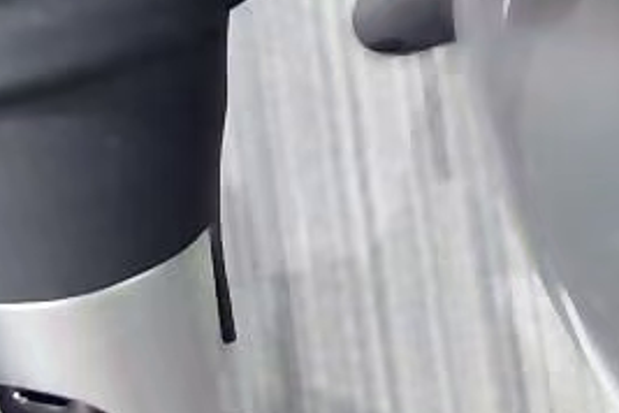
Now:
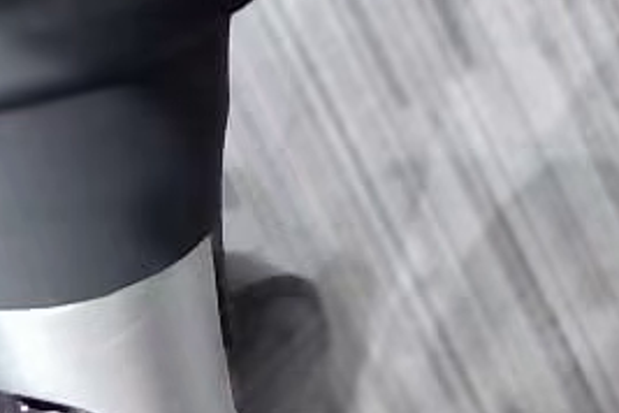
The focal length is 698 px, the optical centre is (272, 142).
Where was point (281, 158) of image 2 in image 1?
[284, 179]
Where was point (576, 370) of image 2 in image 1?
out of view
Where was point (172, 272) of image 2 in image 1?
on the gripper
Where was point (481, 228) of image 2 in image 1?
[490, 332]
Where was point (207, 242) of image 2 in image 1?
on the gripper
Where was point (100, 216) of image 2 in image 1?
on the gripper
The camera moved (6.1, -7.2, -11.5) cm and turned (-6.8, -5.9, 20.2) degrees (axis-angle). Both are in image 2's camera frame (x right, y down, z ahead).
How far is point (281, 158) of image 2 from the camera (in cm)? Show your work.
In image 1: (284, 179)
Lens distortion: small
Corrected for the turn = (284, 179) rotated by (6.8, 5.9, -20.2) degrees = (353, 79)
Shift in y = 79 - 158 = -79 px
Pixels from centre = 79 - 142 = -63 px
Depth = (focal length × move down - pixels from centre × move ahead) / shift = (698 × (-7.2) - (-63) × (-11.5)) / (-79) = (-5025.6 - 724.5) / (-79) = -5750.1 / (-79) = 72.8 cm
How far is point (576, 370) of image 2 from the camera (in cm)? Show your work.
In image 1: out of view, so can't triangulate
Depth ≈ 64.1 cm
